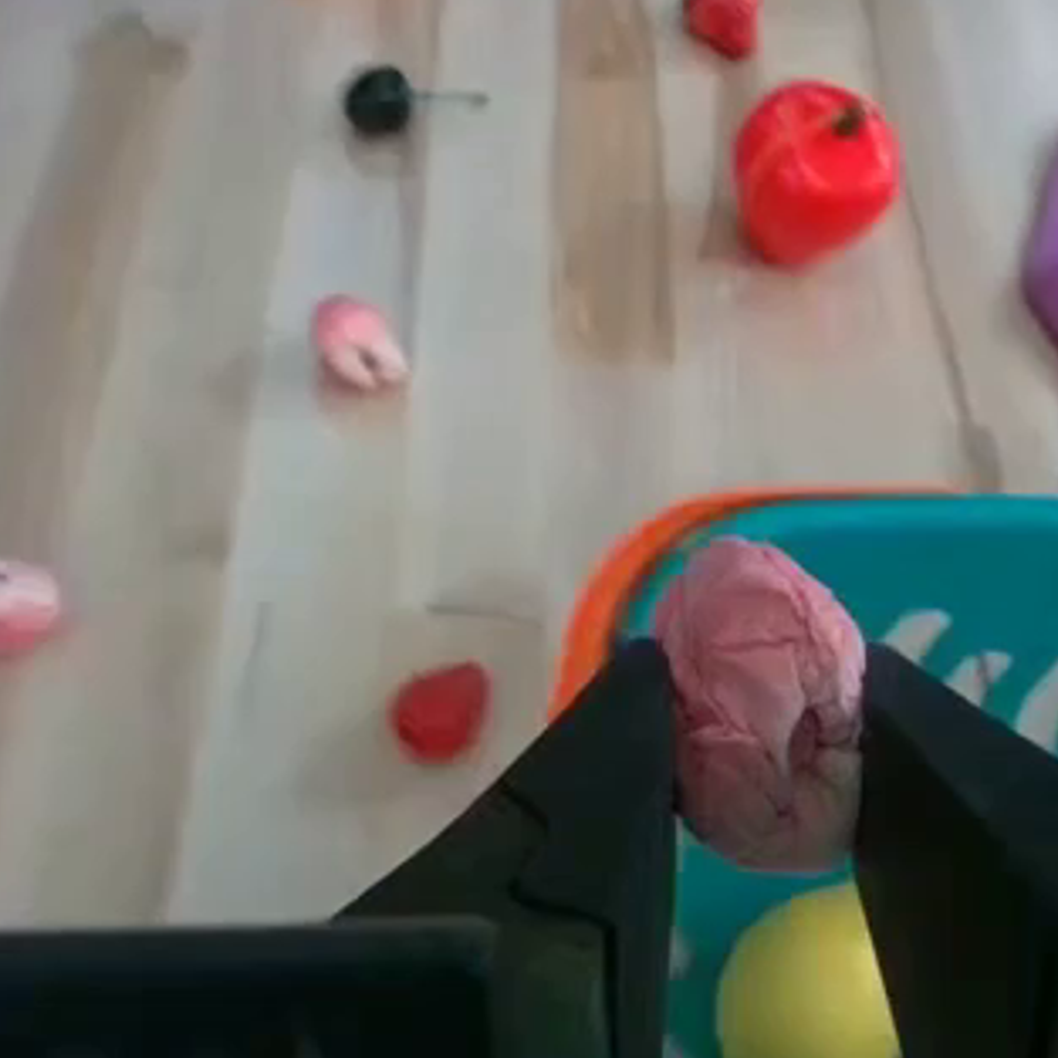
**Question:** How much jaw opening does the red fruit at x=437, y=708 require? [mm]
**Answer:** Roughly 24 millimetres.

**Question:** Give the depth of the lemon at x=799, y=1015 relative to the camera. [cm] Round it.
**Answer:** Roughly 24 centimetres.

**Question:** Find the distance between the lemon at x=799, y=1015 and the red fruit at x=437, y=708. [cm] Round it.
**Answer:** Roughly 11 centimetres.

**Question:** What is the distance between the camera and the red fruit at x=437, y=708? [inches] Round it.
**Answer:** Roughly 11 inches.

